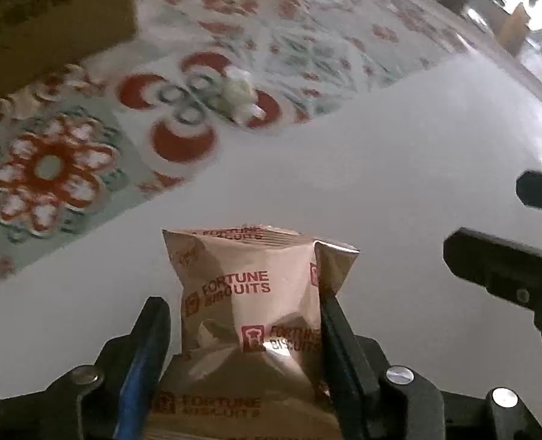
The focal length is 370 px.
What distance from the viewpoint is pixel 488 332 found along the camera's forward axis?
15.0cm

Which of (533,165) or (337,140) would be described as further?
(533,165)

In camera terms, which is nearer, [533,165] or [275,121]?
[275,121]

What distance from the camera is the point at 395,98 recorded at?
22.8 cm

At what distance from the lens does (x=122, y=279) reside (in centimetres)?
14.2

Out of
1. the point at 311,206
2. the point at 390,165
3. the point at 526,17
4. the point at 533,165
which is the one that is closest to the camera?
the point at 311,206

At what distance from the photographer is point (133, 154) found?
17.6 cm

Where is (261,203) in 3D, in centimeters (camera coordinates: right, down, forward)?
(-0.4, -0.8, 17.0)

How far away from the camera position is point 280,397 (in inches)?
3.50

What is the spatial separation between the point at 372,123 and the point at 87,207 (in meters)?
0.164

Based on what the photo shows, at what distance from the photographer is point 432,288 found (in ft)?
0.521

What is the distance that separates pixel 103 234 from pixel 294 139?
0.109 metres

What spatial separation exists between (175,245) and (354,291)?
0.259 feet

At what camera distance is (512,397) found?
6.6 cm

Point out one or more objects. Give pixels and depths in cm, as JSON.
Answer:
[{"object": "table", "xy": [396, 140], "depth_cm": 20.6}, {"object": "biscuit packet", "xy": [249, 331], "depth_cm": 9.3}]

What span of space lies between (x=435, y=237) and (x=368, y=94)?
0.344 feet

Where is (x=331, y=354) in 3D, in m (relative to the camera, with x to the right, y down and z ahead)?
(0.017, 0.036, 0.093)

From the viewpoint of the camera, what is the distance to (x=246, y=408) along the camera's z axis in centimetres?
8.7
